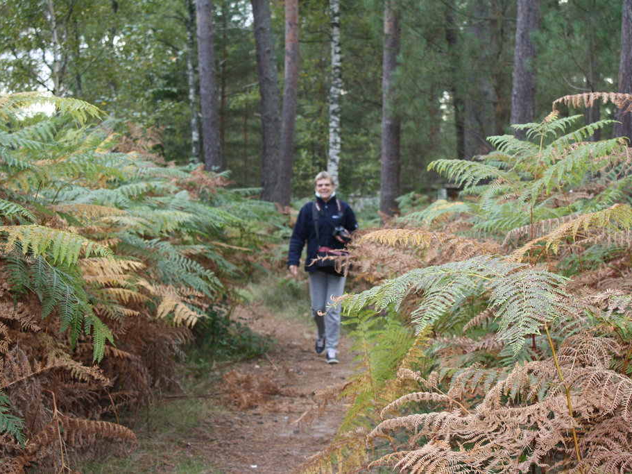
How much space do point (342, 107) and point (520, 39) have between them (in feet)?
44.6

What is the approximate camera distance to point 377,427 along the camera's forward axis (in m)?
2.48

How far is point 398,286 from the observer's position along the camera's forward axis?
2.29m

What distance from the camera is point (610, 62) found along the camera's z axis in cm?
752

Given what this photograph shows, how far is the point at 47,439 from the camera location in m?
2.92

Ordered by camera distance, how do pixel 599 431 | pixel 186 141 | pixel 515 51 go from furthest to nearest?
pixel 186 141
pixel 515 51
pixel 599 431

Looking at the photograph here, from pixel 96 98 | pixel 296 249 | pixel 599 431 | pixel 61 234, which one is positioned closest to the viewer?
pixel 599 431

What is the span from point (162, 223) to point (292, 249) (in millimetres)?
2473

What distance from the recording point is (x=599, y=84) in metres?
7.91

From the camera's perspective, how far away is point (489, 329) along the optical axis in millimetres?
3304

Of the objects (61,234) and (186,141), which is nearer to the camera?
(61,234)

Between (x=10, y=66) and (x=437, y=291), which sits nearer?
(x=437, y=291)

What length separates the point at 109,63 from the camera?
11962mm

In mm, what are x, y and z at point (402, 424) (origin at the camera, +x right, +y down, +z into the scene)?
(380, 826, 2427)

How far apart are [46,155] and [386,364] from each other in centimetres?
239

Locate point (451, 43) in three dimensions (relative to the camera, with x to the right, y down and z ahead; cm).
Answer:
(299, -425, 1207)

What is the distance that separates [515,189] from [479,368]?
1117 mm

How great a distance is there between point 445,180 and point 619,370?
46.6 feet

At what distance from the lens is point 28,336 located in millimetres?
3065

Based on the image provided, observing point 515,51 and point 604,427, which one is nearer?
point 604,427

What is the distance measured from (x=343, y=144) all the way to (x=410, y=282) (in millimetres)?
22814

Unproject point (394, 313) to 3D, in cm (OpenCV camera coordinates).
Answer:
(48, 47, 339)

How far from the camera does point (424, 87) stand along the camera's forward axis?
11.3m
